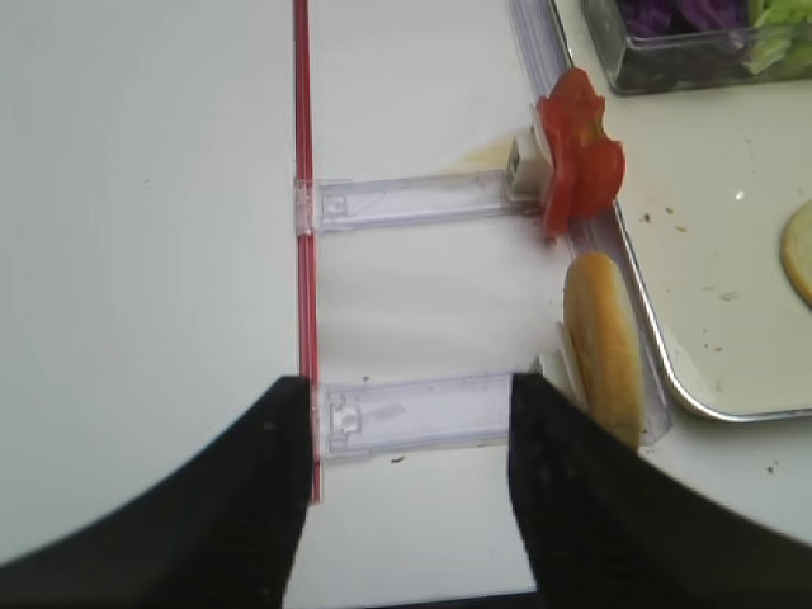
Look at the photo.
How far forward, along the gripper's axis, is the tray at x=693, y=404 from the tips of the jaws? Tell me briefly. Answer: Roughly 15.5 centimetres ahead of the tips.
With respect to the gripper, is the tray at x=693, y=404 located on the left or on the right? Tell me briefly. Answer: Right, judging by the image.
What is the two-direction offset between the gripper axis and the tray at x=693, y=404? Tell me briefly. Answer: Go 13.9 centimetres to the right and 9.8 centimetres down.
